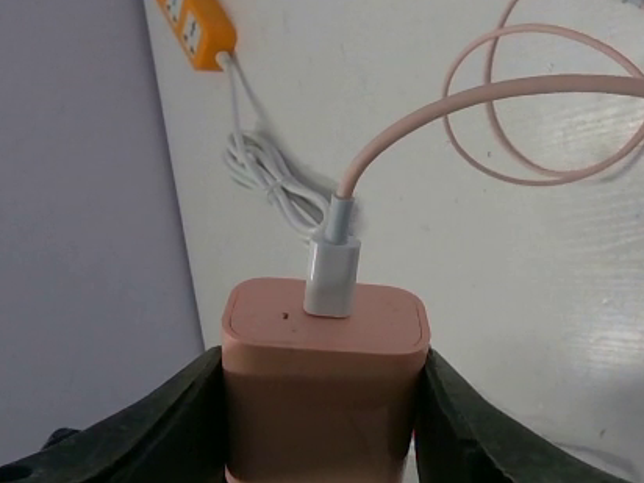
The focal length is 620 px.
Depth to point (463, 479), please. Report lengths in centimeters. That's 7.8 centimeters.
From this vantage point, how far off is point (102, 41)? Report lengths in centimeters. Point (102, 41) sits about 77.6 centimeters away.
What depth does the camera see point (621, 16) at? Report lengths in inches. Its depth is about 12.1 inches.
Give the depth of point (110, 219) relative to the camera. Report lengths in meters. It's roughly 0.759 meters from the lens.
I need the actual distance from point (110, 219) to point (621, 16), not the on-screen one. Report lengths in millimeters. About 614 millimeters.
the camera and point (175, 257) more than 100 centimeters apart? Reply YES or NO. NO.
